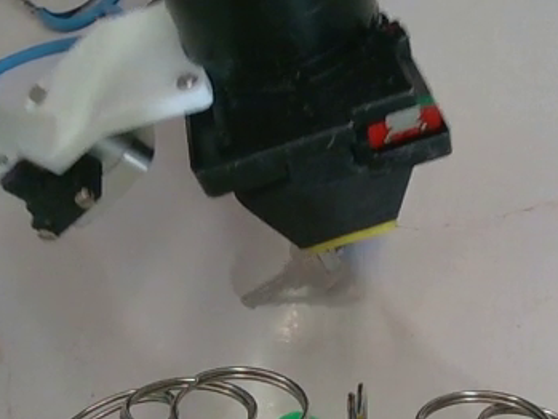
Input: Depth-wise, point column 501, row 224 or point column 91, row 114: which comes first?
Output: Point column 91, row 114.
Input: If you measured straight from point column 163, row 159 to point column 328, row 178 with a ruler, what would you get?
Output: About 21.6 cm.
Input: Point column 120, row 330 — depth?
Output: About 30.6 cm.
Input: please estimate depth for point column 136, row 56
Output: About 18.2 cm.
Input: If you stretched a string from point column 136, row 56 straight to point column 227, row 80, how long would it be?
Output: About 2.8 cm.
